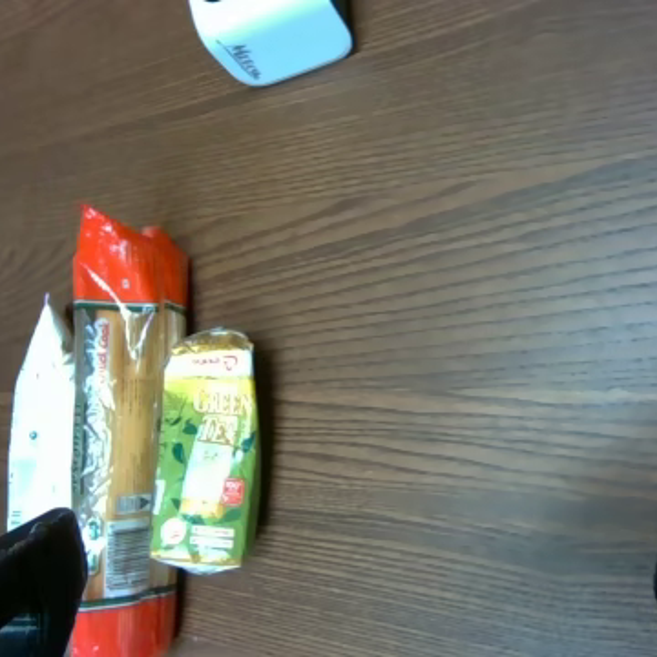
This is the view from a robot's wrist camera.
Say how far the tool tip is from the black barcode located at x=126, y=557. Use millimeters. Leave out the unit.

314

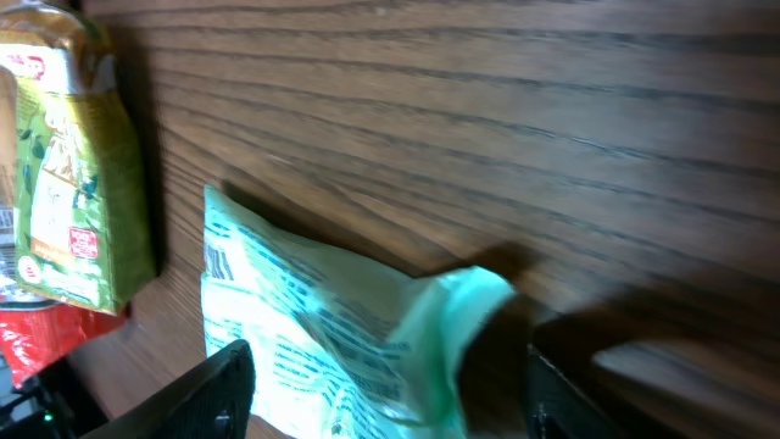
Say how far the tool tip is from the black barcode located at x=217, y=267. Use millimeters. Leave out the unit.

71

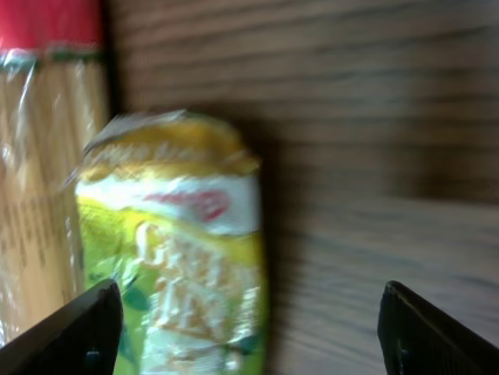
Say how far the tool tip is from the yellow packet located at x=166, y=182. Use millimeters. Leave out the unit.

39

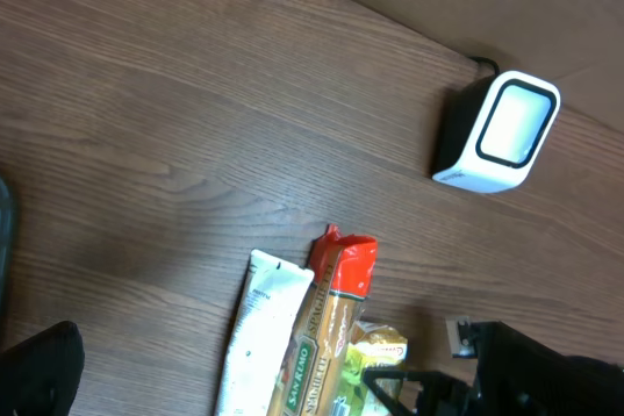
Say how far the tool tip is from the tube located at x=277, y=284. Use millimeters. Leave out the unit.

286

